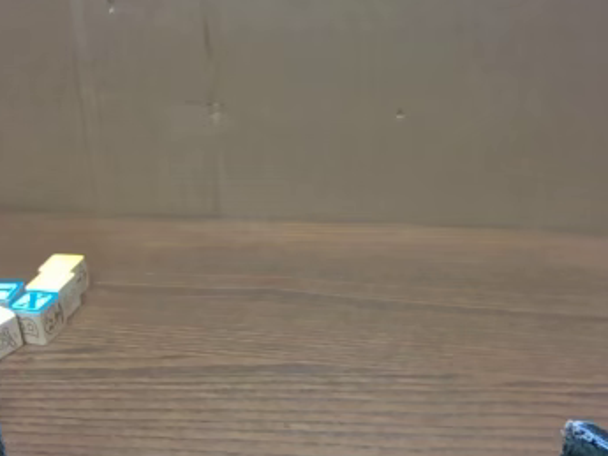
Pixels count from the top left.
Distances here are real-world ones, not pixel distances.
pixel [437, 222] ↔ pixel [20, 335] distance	42.6 centimetres.
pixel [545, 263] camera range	55.1 centimetres.
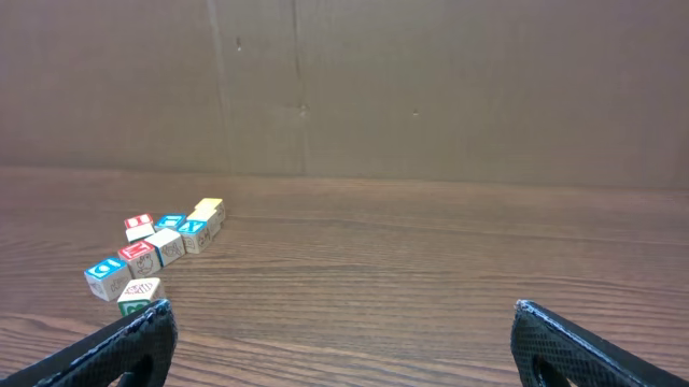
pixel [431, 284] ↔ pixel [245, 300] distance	19.8 centimetres.
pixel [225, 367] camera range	29.2 centimetres.
